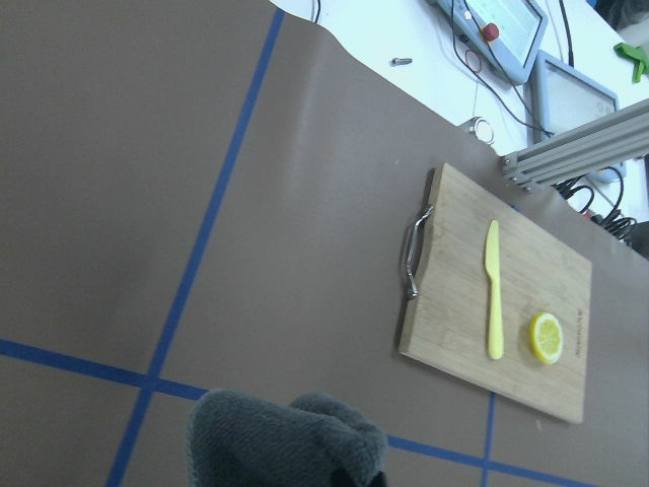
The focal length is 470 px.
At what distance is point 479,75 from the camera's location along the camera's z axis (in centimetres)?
85.8

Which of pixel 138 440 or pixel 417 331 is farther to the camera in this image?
pixel 417 331

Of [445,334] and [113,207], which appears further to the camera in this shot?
[445,334]

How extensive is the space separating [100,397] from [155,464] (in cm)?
6.7

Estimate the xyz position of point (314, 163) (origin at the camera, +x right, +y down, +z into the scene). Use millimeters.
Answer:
(-11, -86, 493)

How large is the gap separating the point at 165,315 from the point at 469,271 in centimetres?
35.5

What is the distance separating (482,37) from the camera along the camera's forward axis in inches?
32.81

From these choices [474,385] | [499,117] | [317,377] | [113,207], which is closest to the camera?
[113,207]

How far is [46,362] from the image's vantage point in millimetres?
333

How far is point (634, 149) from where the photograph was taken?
0.56 meters

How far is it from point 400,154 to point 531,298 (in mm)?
264

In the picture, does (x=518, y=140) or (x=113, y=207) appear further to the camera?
(x=518, y=140)

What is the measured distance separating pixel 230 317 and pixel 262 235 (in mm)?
82

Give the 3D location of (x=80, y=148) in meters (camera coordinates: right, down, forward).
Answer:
(-0.193, -0.077, 0.372)

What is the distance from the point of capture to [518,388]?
579 millimetres

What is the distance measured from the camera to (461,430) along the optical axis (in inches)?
21.08

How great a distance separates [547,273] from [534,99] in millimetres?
426

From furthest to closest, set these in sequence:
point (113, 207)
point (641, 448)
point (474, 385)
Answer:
point (641, 448)
point (474, 385)
point (113, 207)

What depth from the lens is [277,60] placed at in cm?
49.1

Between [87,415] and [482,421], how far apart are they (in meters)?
0.42

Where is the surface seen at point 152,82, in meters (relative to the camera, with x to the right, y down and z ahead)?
(-0.151, -0.144, 0.414)

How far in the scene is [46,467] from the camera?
322 millimetres

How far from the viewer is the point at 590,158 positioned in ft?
1.93
